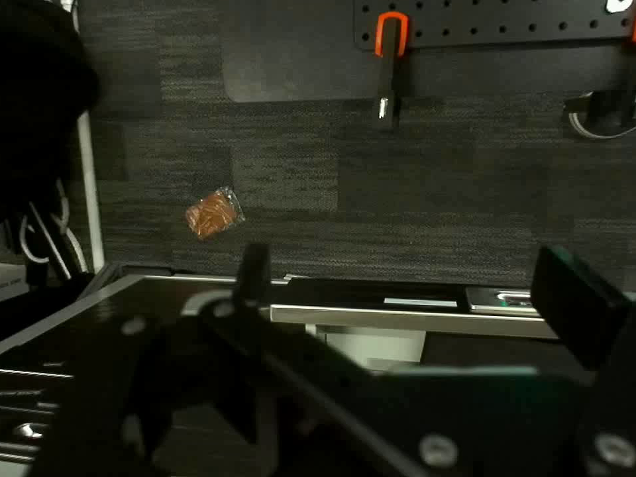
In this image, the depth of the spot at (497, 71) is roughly 0.484 m.
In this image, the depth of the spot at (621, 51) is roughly 0.455 m.
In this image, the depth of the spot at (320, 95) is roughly 0.537 m.
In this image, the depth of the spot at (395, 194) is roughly 1.362 m.
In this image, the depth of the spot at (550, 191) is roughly 1.264 m.
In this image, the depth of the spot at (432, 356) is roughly 0.514 m.
